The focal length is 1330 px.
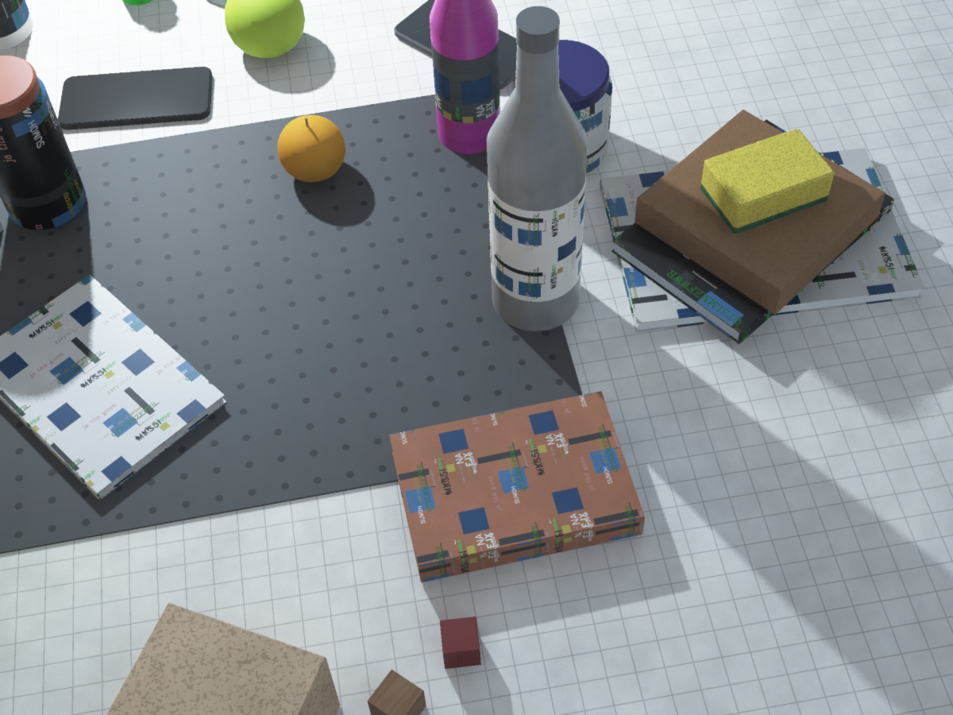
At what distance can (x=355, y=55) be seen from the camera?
1348 mm

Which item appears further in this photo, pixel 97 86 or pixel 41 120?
pixel 97 86

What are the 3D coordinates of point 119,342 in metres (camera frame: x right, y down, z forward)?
(-0.301, -0.012, 1.125)

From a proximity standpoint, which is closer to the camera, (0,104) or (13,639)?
(13,639)

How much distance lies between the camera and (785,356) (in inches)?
43.72

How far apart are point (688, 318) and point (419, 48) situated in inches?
16.72

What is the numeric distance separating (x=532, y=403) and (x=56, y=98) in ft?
1.959

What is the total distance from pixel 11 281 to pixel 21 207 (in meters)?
0.067

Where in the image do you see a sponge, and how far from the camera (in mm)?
(766, 180), 1099 mm

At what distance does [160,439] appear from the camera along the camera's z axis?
1.066 m

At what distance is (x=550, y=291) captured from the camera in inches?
42.96

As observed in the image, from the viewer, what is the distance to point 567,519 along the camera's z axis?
99.3 centimetres

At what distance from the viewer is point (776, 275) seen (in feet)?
3.558

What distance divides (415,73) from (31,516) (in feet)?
1.890

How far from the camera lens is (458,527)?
993 millimetres

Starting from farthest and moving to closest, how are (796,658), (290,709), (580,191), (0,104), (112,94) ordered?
(112,94), (0,104), (580,191), (796,658), (290,709)

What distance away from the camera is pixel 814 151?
1.117 meters

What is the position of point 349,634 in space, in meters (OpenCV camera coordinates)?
(-0.093, 0.203, 0.975)

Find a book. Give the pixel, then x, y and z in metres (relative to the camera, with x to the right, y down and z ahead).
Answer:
(515,486), at (0.029, 0.098, 1.012)
